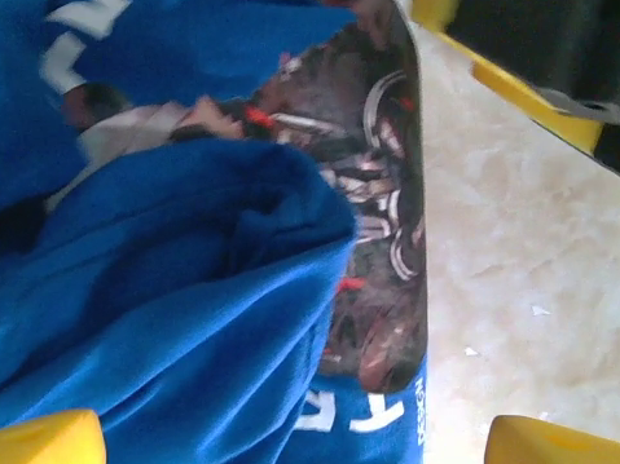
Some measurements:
Which is farther out, the spot at pixel [95, 26] or the spot at pixel [456, 172]?
The spot at pixel [456, 172].

Which is nearer in depth, the spot at pixel [190, 87] or the spot at pixel [86, 376]?
The spot at pixel [86, 376].

Can you tell how far the spot at pixel [202, 149] is from the camera?
17.1 centimetres.

Quick one: depth of the spot at pixel [95, 401]?
13.6 centimetres.

Can you estimate how far the spot at pixel [439, 370] is from the spot at pixel [95, 26]?
23.3 centimetres.

How far is the spot at pixel [439, 370] from me, looking through this camera?
28.2 centimetres.

Tell me how far it is between the spot at pixel [202, 149] and the spot at pixel [95, 401].
8.5 centimetres.

